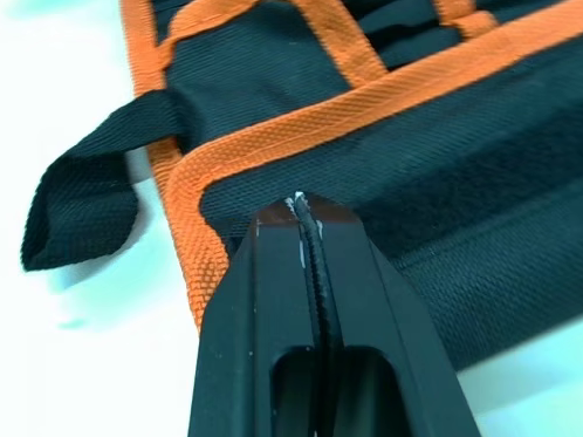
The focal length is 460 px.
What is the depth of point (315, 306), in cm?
6.5
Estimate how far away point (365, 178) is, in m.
0.106
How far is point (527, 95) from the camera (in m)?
0.109
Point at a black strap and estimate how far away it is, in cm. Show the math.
Location: (83, 209)
Edge pixels: (54, 266), (142, 95)
Span in pixels = √((142 − 54)² + (266 − 95)²) = 192 px
Actual span ≈ 4.9 cm
Depth = focal length × actual span ÷ span in pixels = 460 × 4.9 ÷ 192 = 11.7 cm
